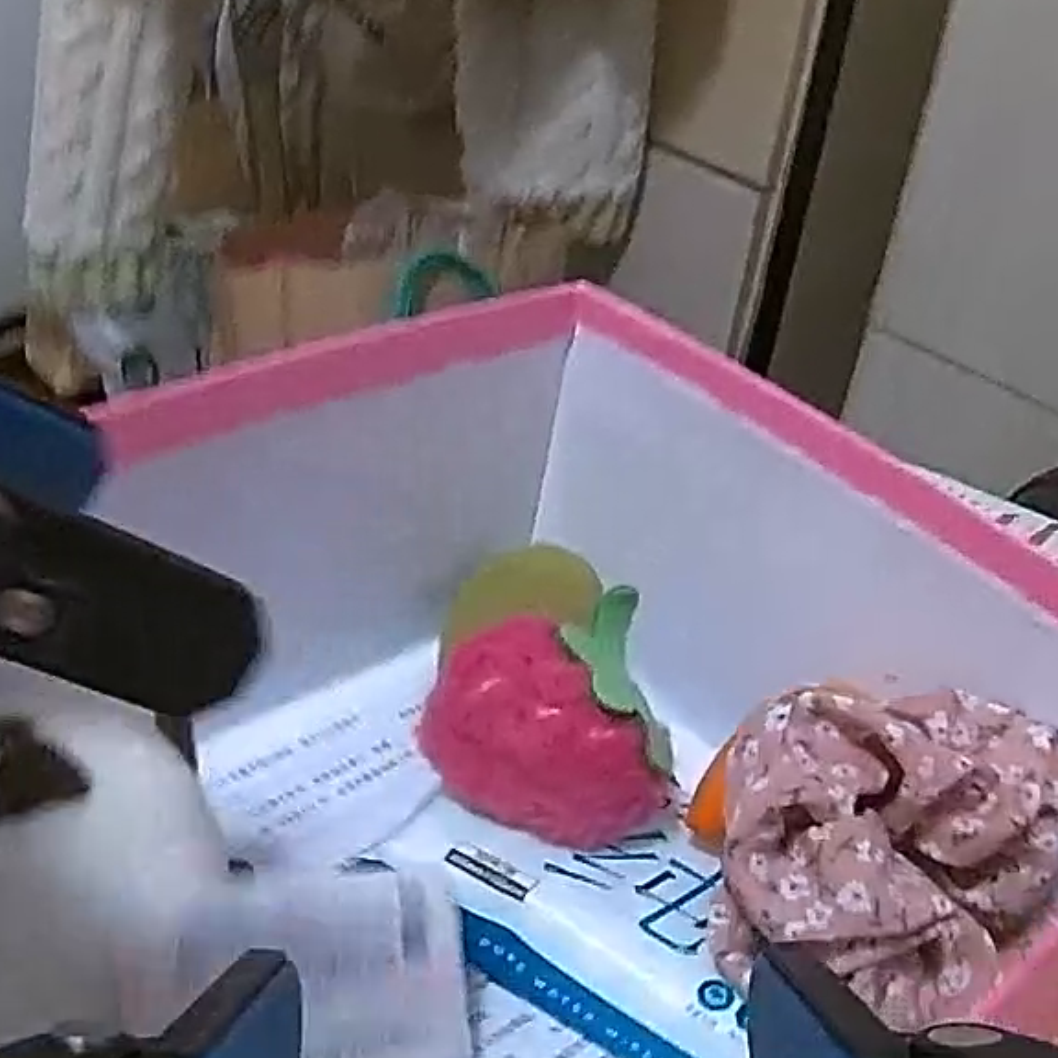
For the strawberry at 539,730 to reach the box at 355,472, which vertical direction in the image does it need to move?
up
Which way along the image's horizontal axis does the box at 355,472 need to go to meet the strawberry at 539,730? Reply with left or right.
right
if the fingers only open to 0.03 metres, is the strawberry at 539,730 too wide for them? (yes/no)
yes
